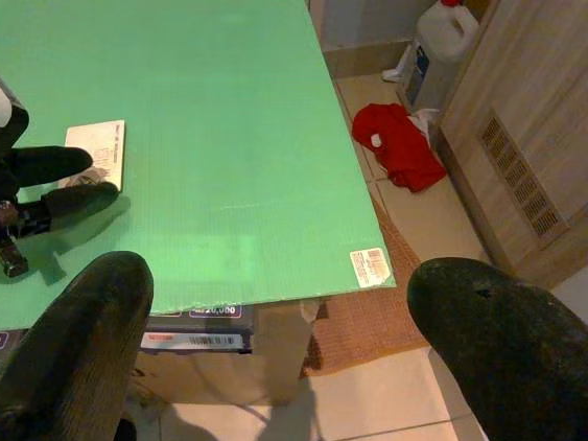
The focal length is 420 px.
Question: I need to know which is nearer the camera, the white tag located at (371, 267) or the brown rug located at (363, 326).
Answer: the white tag

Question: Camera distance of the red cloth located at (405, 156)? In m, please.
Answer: 0.983 meters

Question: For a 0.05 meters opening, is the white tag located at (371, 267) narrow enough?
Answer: yes

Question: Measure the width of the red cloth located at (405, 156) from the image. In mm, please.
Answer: 116 millimeters

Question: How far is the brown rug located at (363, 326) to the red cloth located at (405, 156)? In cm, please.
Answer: 41.7 centimeters

